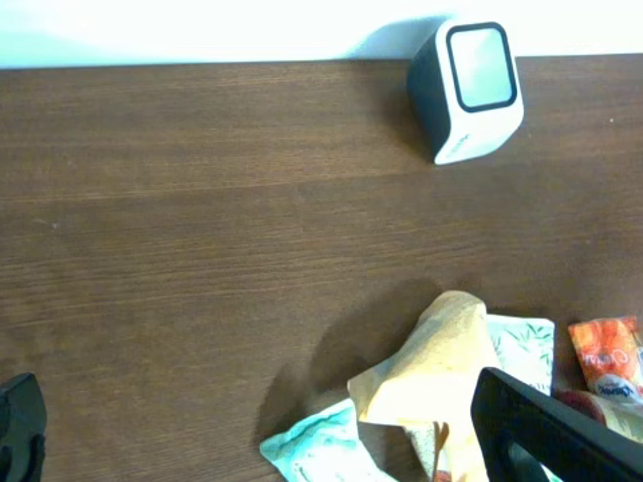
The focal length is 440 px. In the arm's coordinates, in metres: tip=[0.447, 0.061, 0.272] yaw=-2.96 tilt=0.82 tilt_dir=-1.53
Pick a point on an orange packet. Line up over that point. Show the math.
Orange packet: at (618, 368)
Going straight down, the gripper lands at: (206, 400)
Gap right in the picture ≈ 0.367 m
Gap up in the picture ≈ 0.029 m
Picture right, in the arm's axes = (cos(yaw), sin(yaw)) = (cos(-2.96), sin(-2.96)) = (-0.984, -0.181)
Picture up, in the arm's axes = (-sin(yaw), cos(yaw)) = (0.181, -0.984)
Move = gap right × picture right + gap up × picture up = 0.367 × (-0.984, -0.181) + 0.029 × (0.181, -0.984) = (-0.356, -0.095) m
New position = tip + move = (0.447, 0.061) + (-0.356, -0.095) = (0.091, -0.034) m
Length of the move = √((-0.356)² + (-0.095)²) = 0.368 m
Already lined up (within 0.02 m)? 0.368 ≥ 0.02, so no
